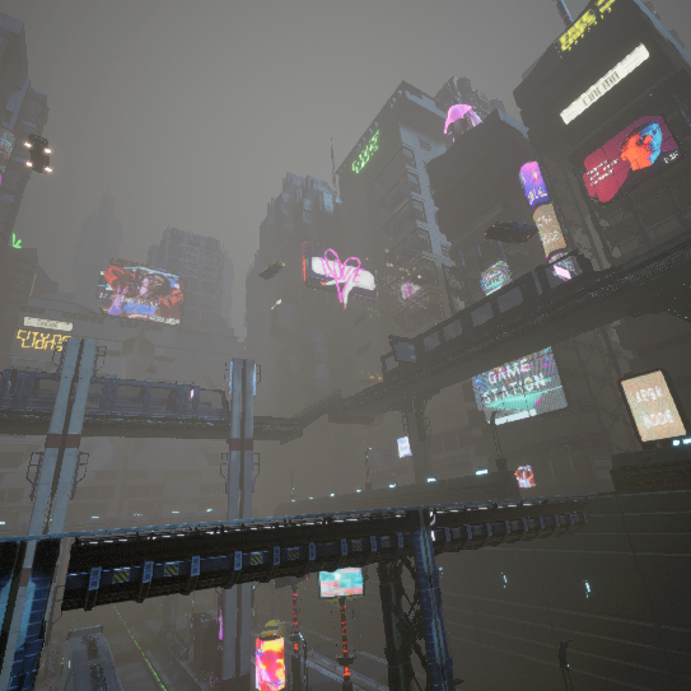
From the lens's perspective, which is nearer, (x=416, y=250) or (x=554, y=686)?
(x=554, y=686)

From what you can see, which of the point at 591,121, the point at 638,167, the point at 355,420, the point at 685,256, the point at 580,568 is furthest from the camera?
the point at 355,420

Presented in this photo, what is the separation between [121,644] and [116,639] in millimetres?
3550

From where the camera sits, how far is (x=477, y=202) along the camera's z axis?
49.1 meters

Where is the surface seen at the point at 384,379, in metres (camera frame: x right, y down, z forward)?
(4.13, 3.57, 43.01)

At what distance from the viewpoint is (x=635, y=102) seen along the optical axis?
34757 millimetres

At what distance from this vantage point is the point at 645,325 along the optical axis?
32218 millimetres

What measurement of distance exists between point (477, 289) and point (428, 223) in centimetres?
2345

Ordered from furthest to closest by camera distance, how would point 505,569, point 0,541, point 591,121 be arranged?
point 591,121, point 505,569, point 0,541

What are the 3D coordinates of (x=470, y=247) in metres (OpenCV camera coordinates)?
(15.47, -12.22, 50.63)

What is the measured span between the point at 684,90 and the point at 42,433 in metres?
60.0

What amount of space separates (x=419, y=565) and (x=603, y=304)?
66.8ft

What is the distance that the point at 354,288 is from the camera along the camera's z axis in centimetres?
7003

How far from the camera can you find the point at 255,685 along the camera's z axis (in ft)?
108

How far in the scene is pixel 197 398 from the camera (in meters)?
38.7

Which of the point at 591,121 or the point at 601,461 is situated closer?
the point at 601,461

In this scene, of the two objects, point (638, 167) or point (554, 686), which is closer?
point (554, 686)

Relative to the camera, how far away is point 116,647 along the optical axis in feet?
166

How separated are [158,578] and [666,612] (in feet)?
77.7

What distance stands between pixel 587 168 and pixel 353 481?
58979 millimetres

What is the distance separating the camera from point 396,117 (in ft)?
246

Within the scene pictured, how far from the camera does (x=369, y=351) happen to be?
7219cm

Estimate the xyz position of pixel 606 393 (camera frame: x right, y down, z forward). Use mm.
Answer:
(24984, 4593, 39583)
